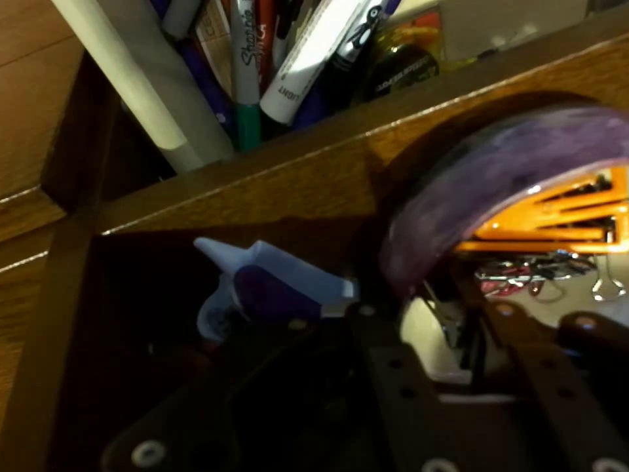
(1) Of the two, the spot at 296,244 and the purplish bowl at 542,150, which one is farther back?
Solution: the spot at 296,244
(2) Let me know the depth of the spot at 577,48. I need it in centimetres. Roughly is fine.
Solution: approx. 14 centimetres
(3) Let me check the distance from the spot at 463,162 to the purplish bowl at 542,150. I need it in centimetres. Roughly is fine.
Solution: approx. 2 centimetres
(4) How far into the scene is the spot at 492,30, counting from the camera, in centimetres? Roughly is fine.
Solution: approx. 26 centimetres
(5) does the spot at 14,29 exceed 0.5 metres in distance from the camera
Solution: no
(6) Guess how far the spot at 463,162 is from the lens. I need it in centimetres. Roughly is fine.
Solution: approx. 15 centimetres
